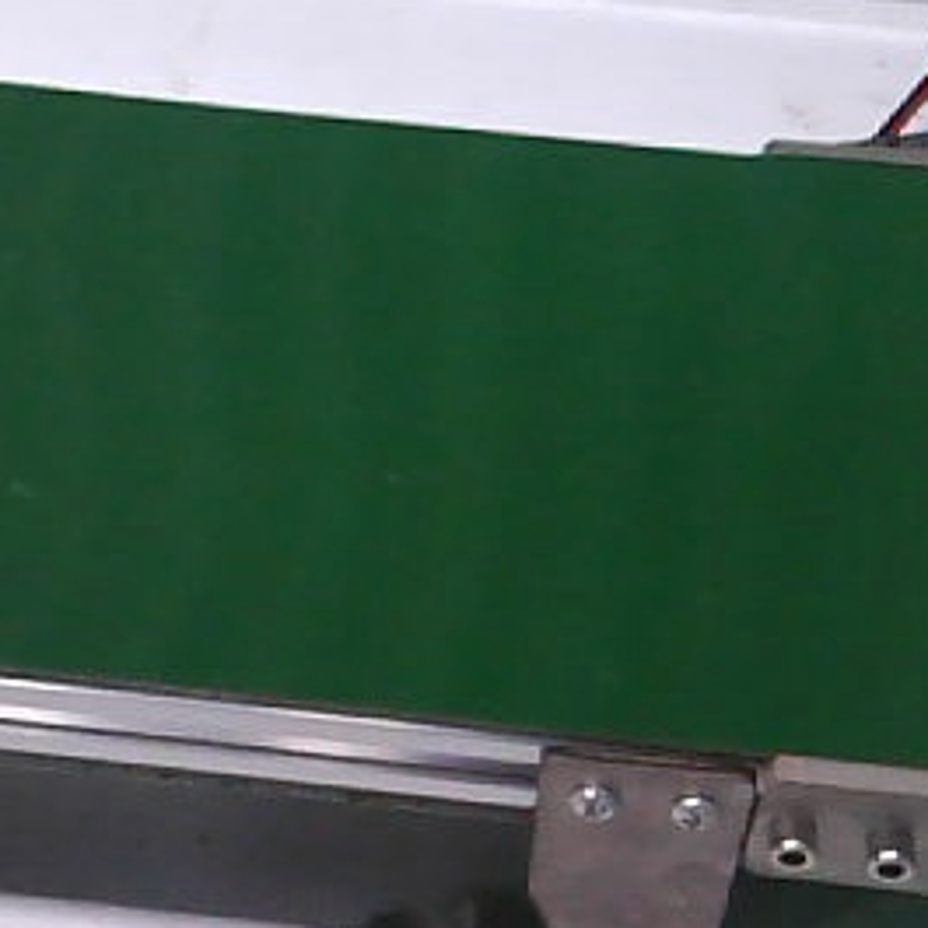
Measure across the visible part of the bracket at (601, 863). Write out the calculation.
Actual size ≈ 3.4 cm
Edge pixels: (530, 854), (735, 880)
Apparent size = √((735 − 530)² + (880 − 854)²) = 207 px
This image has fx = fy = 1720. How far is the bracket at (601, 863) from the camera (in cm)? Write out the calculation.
Depth = focal length × actual size ÷ apparent size = 1720 × 3.4 ÷ 207 = 28.3 cm
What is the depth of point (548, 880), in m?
0.292
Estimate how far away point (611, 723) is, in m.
0.268
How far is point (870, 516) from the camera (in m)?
0.296
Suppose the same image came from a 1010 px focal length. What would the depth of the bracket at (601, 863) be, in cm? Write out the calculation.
Depth = focal length × actual size ÷ apparent size = 1010 × 3.4 ÷ 207 = 16.6 cm
